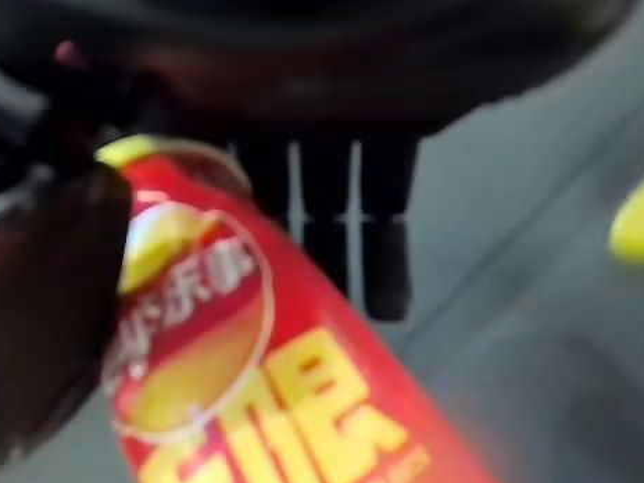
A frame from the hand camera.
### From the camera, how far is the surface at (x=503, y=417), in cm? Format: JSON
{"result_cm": 30.5}

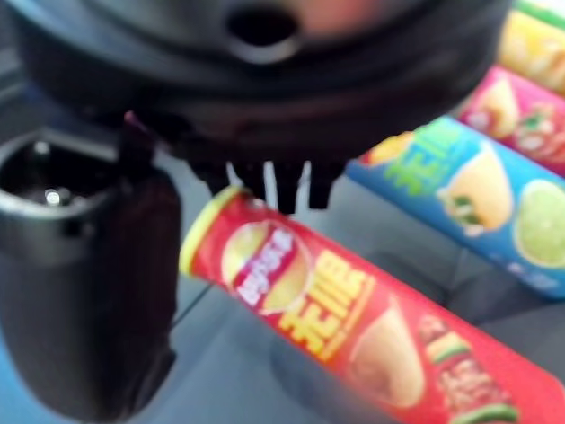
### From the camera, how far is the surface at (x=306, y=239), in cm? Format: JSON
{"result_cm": 12.8}

